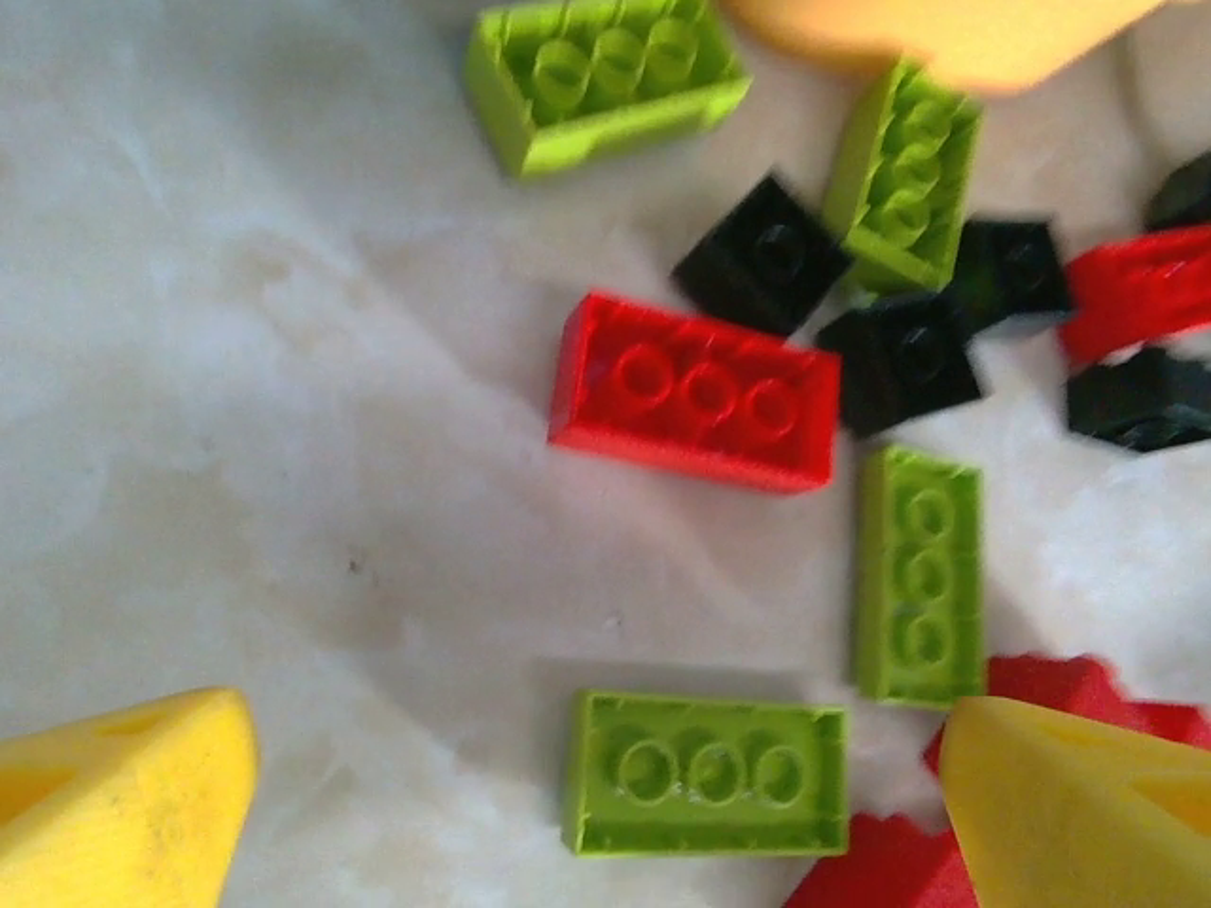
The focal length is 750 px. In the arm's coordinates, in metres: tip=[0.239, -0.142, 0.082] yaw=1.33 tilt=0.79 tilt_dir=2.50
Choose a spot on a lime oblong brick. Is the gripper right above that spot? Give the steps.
Lime oblong brick: at (706, 772)
Spot straight below the gripper: (477, 701)
Gap right in the picture ≈ 0.048 m
Gap up in the picture ≈ -0.015 m
Picture right, in the arm's axes = (cos(yaw), sin(yaw)) = (cos(1.33), sin(1.33)) = (0.238, 0.971)
Picture up, in the arm's axes = (-sin(yaw), cos(yaw)) = (-0.971, 0.238)
Move = gap right × picture right + gap up × picture up = 0.048 × (0.238, 0.971) + (-0.015) × (-0.971, 0.238) = (0.026, 0.043) m
Target = tip + move = (0.239, -0.142) + (0.026, 0.043) = (0.265, -0.099) m
Distance to move = √(0.026² + 0.043²) = 0.050 m
Lined up (within 0.02 m)? 0.050 ≥ 0.02, so no
